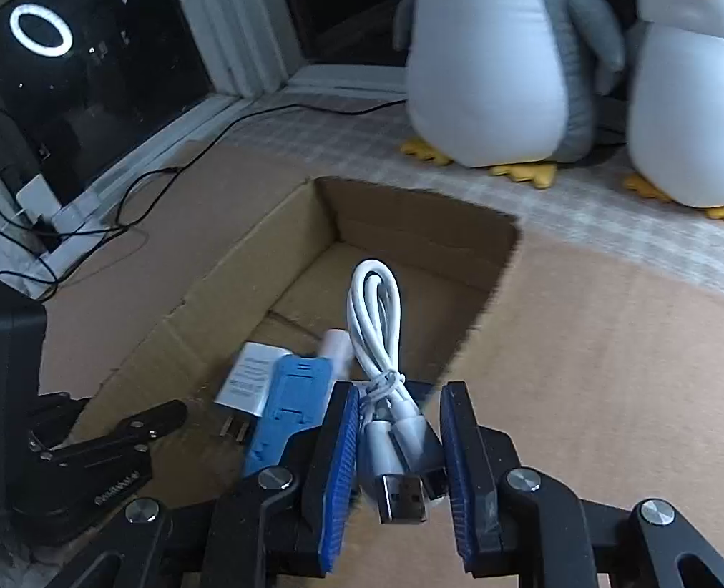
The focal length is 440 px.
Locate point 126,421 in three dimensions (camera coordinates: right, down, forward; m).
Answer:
(-0.141, 0.076, 0.229)

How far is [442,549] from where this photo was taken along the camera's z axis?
191 mm

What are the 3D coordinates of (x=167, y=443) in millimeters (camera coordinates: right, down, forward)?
(-132, 100, 265)

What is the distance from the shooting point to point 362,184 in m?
0.294

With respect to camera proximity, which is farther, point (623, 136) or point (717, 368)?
point (623, 136)

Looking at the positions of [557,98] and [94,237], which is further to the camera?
[94,237]

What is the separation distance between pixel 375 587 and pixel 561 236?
26.7 cm

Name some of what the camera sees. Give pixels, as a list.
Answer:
- white cable (381, 350)

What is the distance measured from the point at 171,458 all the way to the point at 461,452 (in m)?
0.237

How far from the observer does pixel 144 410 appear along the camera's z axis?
0.257 meters

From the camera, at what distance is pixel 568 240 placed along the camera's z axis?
0.299 meters

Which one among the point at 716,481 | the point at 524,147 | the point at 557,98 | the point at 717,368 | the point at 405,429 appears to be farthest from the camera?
the point at 524,147

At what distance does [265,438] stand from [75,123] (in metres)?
0.547

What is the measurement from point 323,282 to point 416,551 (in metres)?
0.196

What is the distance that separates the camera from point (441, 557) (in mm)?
188

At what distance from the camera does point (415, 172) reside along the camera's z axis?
0.402m

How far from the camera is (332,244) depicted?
0.350 metres

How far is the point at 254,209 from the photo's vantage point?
42.5cm
